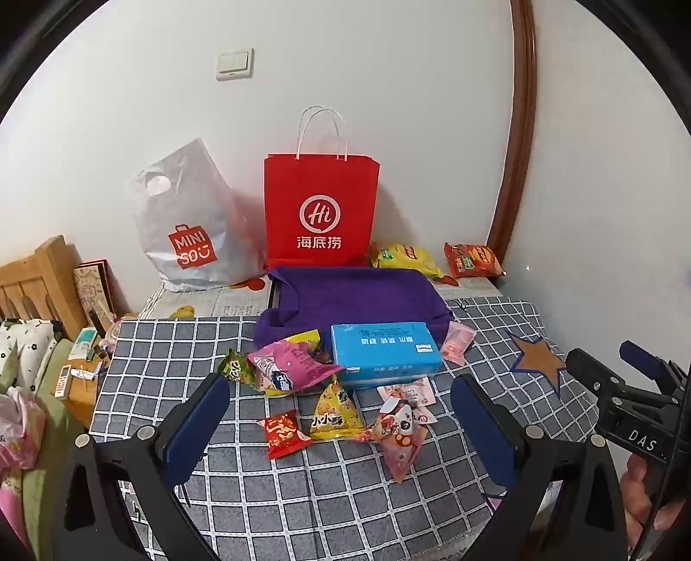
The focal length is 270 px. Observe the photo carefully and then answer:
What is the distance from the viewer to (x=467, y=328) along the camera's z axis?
437 mm

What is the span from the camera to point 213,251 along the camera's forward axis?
0.489m

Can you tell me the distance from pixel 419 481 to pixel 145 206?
2.078ft

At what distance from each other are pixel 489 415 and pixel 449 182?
74.3 cm

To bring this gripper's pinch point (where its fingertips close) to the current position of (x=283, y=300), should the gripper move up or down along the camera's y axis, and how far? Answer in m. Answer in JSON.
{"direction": "up", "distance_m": 0.034}

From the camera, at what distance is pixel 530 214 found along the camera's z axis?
61.8 centimetres

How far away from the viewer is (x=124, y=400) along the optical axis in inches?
11.15

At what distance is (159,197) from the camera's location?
0.374 metres

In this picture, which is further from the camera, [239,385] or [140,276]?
[140,276]

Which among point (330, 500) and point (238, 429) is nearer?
point (330, 500)

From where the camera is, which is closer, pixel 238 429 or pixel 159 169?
pixel 238 429

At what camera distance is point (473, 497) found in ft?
0.773

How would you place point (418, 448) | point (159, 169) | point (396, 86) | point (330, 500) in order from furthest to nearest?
point (396, 86)
point (159, 169)
point (418, 448)
point (330, 500)

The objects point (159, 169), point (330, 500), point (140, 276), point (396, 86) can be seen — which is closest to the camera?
point (330, 500)

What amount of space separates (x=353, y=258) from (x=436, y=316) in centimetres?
22.8

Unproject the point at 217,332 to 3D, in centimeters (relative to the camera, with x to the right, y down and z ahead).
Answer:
(-21.7, 5.6, 43.2)

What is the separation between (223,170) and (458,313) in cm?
64.2

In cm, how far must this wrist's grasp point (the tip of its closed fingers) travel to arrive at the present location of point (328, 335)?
27.7

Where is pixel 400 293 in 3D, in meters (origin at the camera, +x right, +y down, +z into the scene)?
(0.131, -0.016, 0.582)

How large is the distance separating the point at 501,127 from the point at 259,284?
0.825 meters

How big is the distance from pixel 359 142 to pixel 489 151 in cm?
40.2

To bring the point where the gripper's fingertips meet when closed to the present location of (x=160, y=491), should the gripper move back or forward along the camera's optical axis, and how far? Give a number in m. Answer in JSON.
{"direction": "back", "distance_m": 0.090}

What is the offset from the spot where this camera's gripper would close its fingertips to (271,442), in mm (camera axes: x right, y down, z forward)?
(-82, 133, 144)

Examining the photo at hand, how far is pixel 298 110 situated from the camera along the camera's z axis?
0.500m

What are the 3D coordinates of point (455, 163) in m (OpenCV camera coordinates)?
(0.323, -0.386, 0.629)

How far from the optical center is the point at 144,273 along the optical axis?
2.143ft

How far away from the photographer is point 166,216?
412 mm
